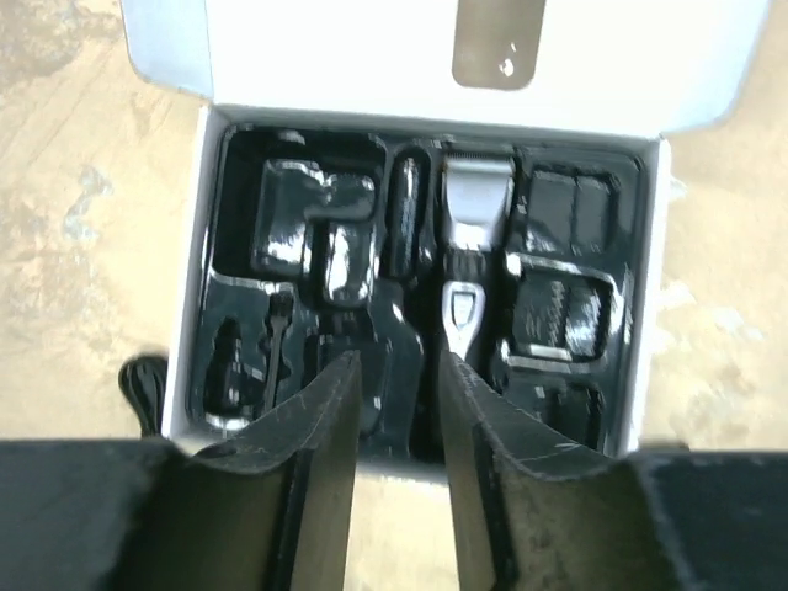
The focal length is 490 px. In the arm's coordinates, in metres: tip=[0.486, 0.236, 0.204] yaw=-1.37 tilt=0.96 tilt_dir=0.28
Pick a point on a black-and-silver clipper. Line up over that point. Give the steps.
Black-and-silver clipper: pixel (468, 246)
Where the gripper would land: (430, 352)
Offset right in the picture ≈ 0.023 m
Offset up in the picture ≈ 0.062 m
Picture right, in the arm's axes = (cos(yaw), sin(yaw)) = (cos(-1.37), sin(-1.37)) = (0.199, -0.980)
Picture up, in the arm's axes = (-sin(yaw), cos(yaw)) = (0.980, 0.199)
Move = offset right × picture right + offset up × picture up = 0.023 × (0.199, -0.980) + 0.062 × (0.980, 0.199) = (0.065, -0.010) m
New position = tip + move = (0.486, 0.236) + (0.065, -0.010) = (0.551, 0.226) m
Distance to move = √(0.065² + (-0.010)²) = 0.066 m
Lined up already (within 0.02 m)? 0.066 ≥ 0.02, so no
